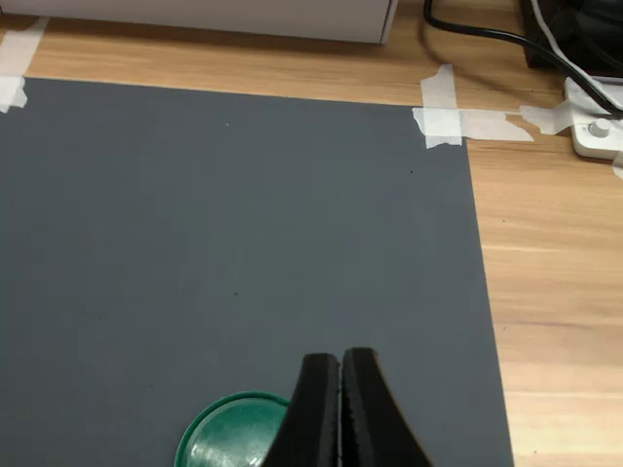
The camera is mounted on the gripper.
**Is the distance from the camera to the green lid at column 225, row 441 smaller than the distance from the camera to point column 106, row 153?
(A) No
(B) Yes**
B

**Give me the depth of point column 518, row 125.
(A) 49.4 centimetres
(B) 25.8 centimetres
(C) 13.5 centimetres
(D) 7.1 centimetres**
A

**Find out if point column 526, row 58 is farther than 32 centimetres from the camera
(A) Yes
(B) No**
A

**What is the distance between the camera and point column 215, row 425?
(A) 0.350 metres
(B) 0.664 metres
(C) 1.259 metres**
A

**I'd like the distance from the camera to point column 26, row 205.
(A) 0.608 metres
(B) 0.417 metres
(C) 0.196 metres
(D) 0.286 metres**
B

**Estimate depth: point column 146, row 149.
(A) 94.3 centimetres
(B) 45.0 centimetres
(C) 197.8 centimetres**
B

